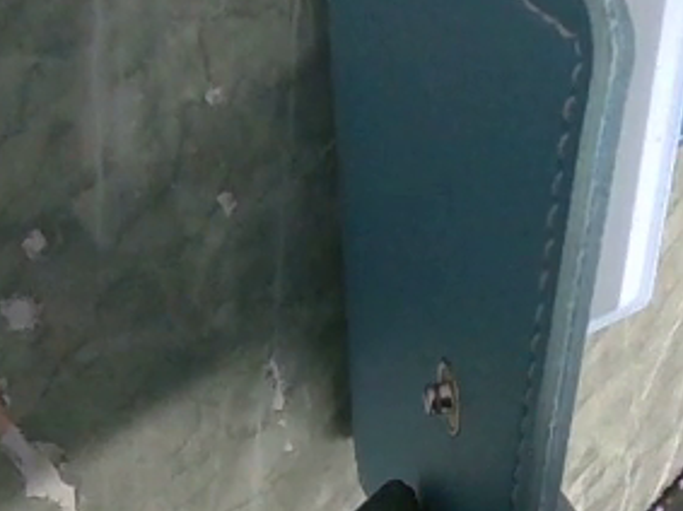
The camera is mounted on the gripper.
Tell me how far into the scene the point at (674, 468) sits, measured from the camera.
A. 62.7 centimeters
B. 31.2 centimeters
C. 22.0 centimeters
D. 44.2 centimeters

B

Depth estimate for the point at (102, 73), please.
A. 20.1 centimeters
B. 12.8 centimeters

B

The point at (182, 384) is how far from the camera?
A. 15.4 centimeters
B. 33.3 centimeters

A

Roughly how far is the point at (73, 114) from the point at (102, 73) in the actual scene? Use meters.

0.006 meters

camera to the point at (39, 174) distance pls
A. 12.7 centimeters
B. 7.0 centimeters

A

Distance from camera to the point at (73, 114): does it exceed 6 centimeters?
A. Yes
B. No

A

